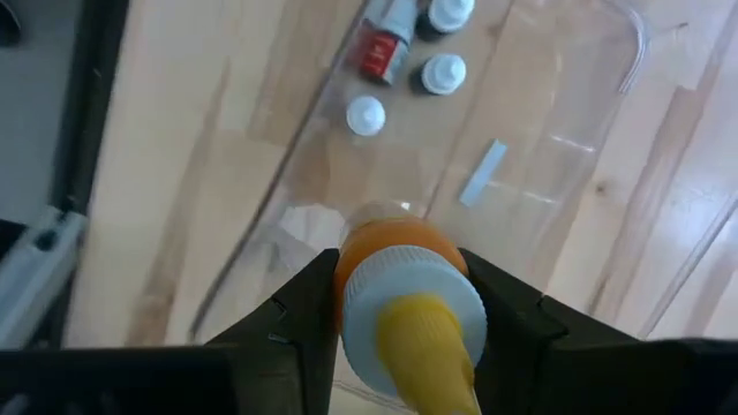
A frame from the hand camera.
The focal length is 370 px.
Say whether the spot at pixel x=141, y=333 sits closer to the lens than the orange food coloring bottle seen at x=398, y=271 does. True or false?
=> false
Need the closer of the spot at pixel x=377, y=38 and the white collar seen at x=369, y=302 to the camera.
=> I'd say the white collar seen at x=369, y=302.
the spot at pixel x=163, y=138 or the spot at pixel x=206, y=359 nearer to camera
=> The spot at pixel x=206, y=359.
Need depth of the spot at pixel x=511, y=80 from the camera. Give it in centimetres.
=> 21.3 cm from the camera.
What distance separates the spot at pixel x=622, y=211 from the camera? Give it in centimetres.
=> About 24.0 cm.
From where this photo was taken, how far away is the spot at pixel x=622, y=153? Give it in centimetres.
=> Depth: 23.1 cm.
